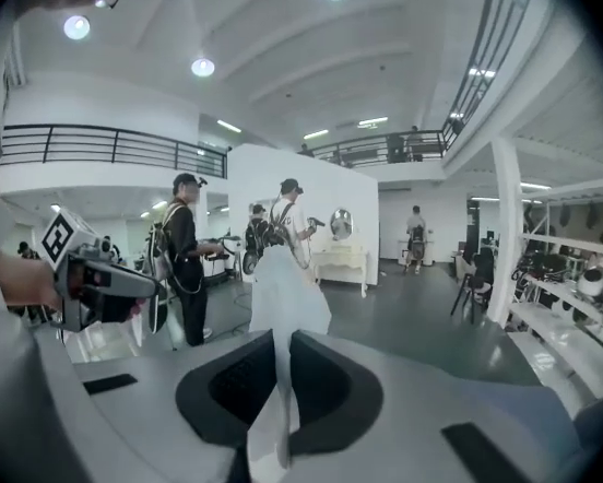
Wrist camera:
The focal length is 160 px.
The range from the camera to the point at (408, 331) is 170 cm.
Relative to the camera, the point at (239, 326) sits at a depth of 198 cm.
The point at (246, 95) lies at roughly 452 cm from the camera.
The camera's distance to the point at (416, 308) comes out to 220 cm.
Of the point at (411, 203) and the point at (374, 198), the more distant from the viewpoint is the point at (411, 203).
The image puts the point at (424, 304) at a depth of 228 cm.
